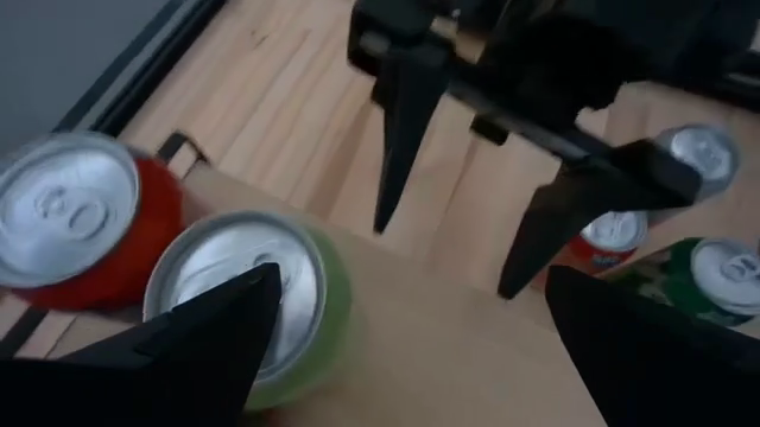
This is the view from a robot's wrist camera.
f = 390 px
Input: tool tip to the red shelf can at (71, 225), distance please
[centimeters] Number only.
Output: 11.1
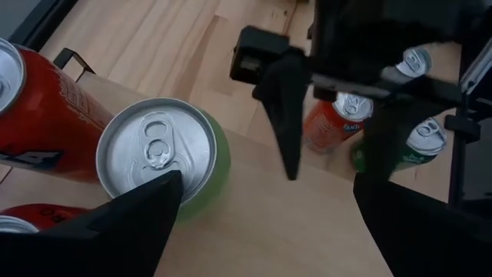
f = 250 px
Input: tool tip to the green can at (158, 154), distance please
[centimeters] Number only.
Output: 5.1
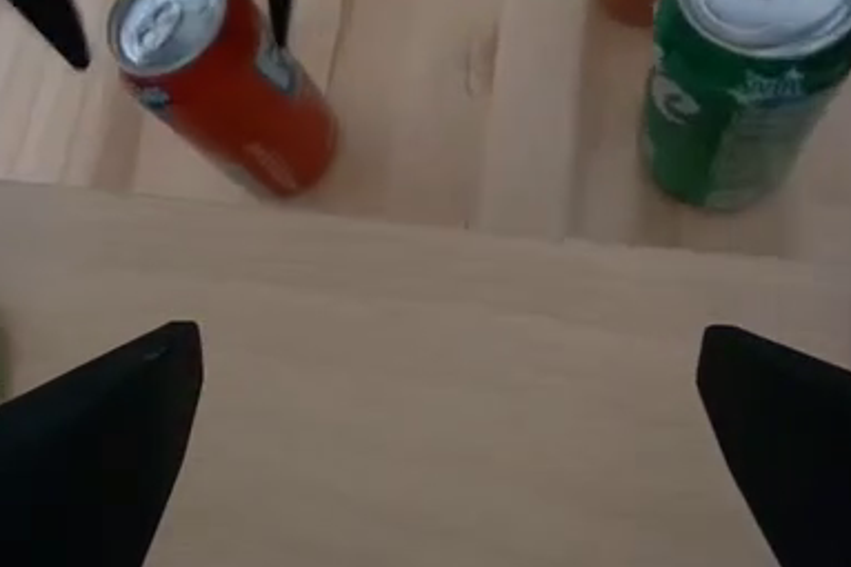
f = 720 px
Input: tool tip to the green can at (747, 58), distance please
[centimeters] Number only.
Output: 16.3
